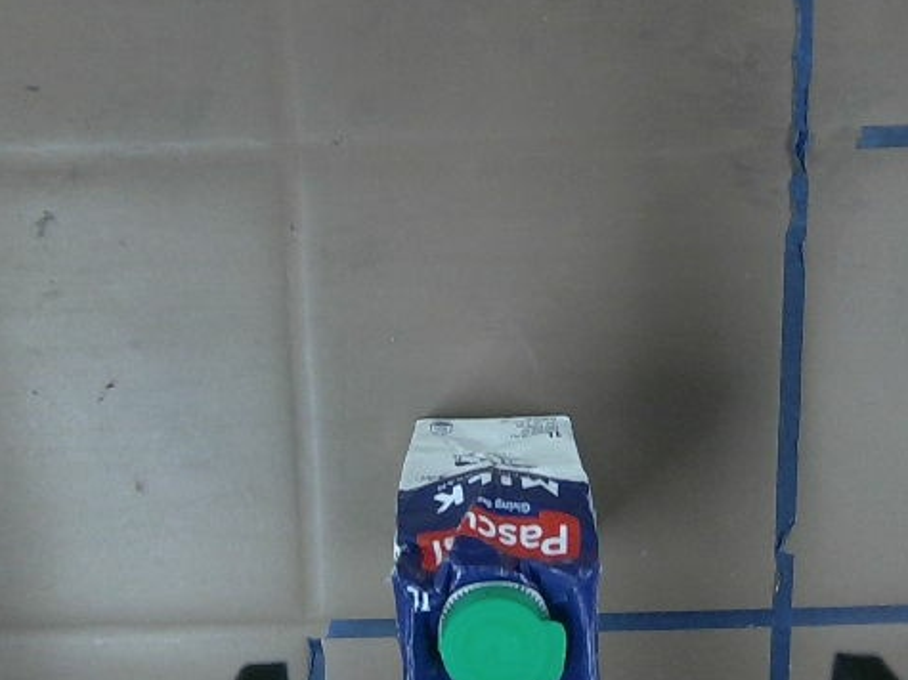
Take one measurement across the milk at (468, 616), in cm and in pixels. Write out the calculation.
Real span ~ 5.5 cm
Endpoints: (398, 616), (595, 616)
Apparent span = 595 - 398 = 197 px
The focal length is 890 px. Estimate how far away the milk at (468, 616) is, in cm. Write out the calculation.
Depth = focal length * real span / apparent span = 890 * 5.5 / 197 = 24.8 cm
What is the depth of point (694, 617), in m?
0.445
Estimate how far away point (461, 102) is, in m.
0.403
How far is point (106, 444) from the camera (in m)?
0.431
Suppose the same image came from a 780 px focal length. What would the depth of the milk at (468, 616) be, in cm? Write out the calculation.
Depth = focal length * real span / apparent span = 780 * 5.5 / 197 = 21.8 cm
